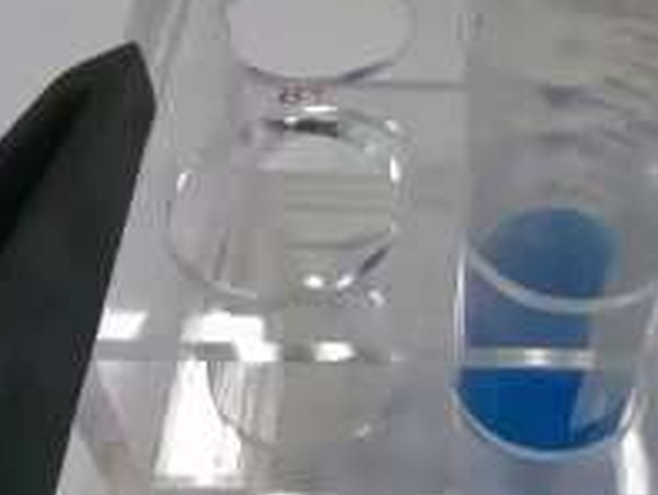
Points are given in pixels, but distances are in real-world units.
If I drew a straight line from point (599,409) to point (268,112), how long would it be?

7 centimetres

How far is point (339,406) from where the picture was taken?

18 centimetres

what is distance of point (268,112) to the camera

17 centimetres

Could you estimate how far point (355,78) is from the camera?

16 centimetres

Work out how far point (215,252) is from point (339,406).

3 centimetres

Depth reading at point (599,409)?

15 centimetres

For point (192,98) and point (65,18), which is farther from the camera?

point (65,18)

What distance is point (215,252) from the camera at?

17 centimetres

